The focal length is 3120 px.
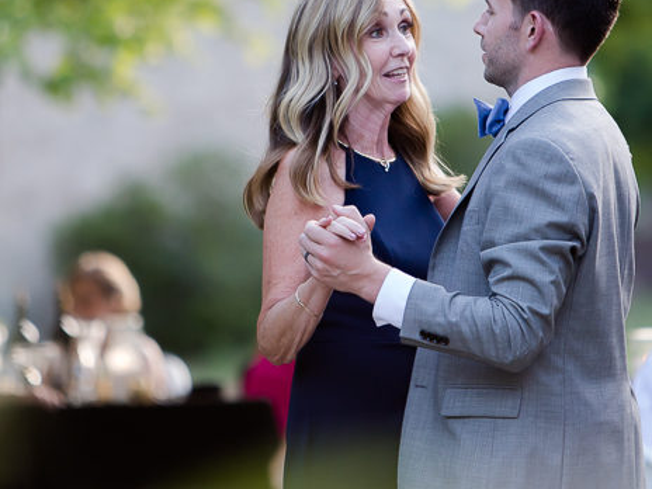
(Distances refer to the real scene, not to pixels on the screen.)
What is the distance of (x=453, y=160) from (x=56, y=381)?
970 inches

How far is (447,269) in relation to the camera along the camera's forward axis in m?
5.98

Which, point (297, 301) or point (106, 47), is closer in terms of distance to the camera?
point (297, 301)

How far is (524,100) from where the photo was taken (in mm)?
6008

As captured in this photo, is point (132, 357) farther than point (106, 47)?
No

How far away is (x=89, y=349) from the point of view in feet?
49.6

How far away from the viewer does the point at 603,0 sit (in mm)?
5992

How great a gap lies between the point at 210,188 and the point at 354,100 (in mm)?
33556

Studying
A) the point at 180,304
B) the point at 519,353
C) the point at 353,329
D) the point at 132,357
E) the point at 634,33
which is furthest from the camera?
the point at 634,33

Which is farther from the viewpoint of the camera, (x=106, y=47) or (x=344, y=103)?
(x=106, y=47)

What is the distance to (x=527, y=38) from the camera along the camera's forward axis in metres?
5.98

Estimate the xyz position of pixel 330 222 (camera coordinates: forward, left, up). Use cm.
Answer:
(583, -1, 4)

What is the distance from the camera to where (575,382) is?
5.78m

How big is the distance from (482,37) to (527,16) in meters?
0.31

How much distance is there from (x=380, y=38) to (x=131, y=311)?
9.46 metres

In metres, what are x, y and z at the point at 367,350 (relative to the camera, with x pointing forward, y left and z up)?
(6.58, -0.09, -0.22)

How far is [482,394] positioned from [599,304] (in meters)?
0.28

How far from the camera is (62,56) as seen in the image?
26.4 metres

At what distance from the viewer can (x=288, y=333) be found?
6.39 meters

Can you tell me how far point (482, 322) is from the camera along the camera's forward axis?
5503 millimetres

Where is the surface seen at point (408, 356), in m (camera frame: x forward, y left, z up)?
(6.62, -0.17, -0.24)

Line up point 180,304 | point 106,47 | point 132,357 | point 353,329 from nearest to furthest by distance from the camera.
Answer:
point 353,329, point 132,357, point 106,47, point 180,304

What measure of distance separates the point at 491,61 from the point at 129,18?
792 inches
